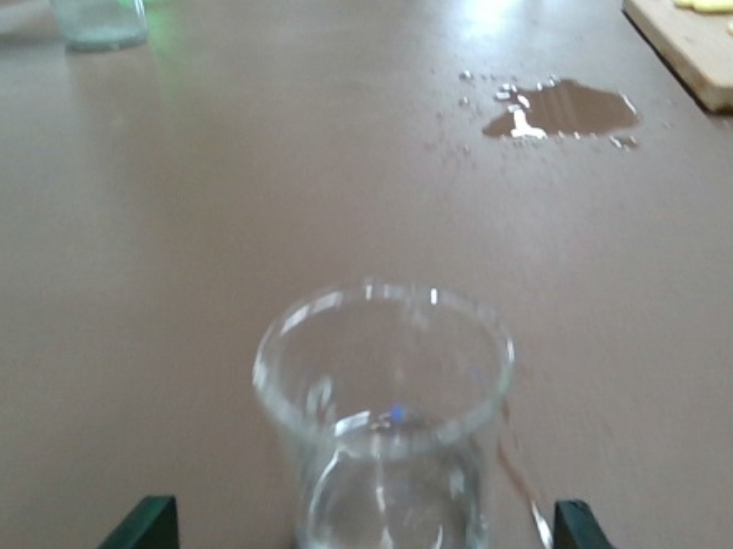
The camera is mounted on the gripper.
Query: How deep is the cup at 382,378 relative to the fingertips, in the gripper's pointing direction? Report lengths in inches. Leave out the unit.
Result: 1.5
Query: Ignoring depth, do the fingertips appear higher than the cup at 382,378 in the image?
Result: Nope.
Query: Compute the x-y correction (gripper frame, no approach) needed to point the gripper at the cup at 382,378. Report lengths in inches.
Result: 0.1 to the right, 1.0 up
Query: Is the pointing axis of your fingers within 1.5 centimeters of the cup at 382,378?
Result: Nope.
